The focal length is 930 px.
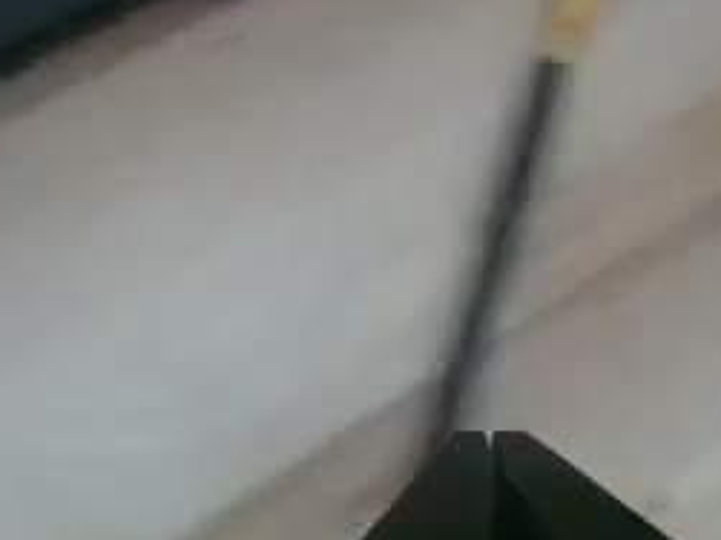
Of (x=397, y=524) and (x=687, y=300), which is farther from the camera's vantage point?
(x=687, y=300)

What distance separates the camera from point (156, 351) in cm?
18.4

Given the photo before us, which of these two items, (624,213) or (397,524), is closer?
(397,524)

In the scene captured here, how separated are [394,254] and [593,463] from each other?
0.193 feet

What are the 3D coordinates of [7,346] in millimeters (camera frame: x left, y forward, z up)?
(67, 182, -15)

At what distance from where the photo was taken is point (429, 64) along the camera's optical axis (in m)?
0.199

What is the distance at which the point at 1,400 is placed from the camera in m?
0.180

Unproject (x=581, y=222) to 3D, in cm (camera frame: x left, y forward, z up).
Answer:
(-4.7, 19.5, 1.0)

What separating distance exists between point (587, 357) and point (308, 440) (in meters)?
0.060

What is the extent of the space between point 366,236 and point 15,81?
0.250 ft

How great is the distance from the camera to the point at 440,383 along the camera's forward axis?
7.36 inches

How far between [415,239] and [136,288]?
0.185 feet

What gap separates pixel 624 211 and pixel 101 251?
0.108 m

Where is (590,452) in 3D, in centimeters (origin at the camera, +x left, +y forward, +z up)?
(-4.7, 18.6, -3.7)

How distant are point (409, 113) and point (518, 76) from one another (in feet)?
0.083

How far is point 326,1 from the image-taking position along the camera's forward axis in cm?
20.0

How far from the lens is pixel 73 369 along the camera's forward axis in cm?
18.2

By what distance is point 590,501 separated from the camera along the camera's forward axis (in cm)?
8.3

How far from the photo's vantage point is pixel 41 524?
17.7 cm

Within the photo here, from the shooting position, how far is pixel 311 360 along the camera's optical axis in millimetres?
186
